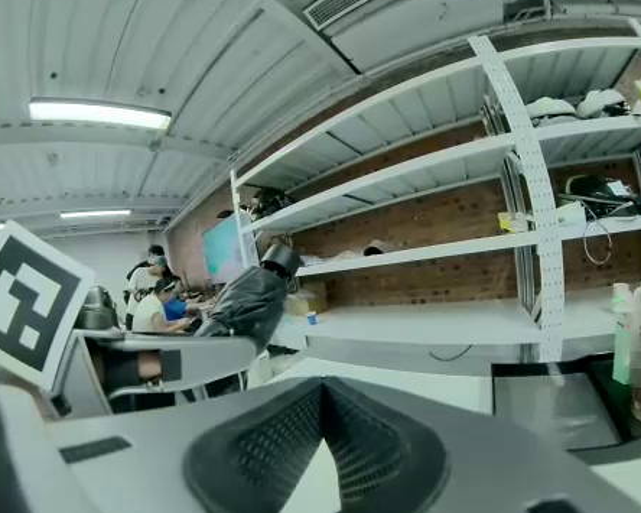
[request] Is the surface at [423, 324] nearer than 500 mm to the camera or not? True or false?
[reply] False.
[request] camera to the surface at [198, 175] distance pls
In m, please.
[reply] Around 3.513 m.
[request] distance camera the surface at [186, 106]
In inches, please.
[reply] Around 73.2 in.
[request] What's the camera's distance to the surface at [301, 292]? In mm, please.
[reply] Around 1934 mm.
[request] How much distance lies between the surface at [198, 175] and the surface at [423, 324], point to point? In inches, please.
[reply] Around 160.2 in.
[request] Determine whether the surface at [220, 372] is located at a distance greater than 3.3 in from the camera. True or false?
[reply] True.
